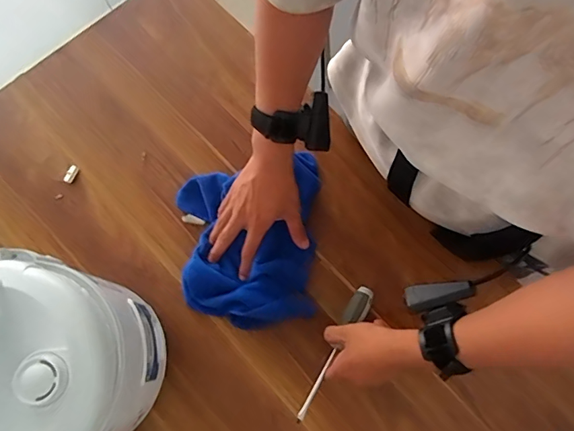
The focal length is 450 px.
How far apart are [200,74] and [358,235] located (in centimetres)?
35.7

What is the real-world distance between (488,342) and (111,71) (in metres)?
0.683

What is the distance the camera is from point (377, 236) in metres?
0.645

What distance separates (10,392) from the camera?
38.9 centimetres

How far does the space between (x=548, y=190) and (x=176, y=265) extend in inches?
19.59

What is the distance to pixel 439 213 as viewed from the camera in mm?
527

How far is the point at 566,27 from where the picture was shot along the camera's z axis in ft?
0.768

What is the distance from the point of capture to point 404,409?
0.607 m

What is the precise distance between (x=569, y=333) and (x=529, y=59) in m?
0.211

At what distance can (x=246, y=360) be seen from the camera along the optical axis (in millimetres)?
609

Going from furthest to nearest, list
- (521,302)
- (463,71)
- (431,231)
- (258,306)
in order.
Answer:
(431,231) → (258,306) → (521,302) → (463,71)

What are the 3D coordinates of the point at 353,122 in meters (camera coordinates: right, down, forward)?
(0.093, -0.130, 0.618)

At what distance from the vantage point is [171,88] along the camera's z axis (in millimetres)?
712

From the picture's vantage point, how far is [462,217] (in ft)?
1.666

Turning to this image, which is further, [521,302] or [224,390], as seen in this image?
[224,390]

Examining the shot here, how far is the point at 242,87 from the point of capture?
731mm

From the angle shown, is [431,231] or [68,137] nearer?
[431,231]

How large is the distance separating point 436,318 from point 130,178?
47.5 centimetres

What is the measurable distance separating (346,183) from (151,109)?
12.74 inches

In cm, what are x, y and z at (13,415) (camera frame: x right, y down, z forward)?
(-22.9, 16.7, 38.5)

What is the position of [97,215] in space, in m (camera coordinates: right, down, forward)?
(-0.278, 0.000, 0.667)

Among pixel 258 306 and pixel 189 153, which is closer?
pixel 258 306

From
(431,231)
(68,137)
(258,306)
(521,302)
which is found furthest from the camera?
(68,137)
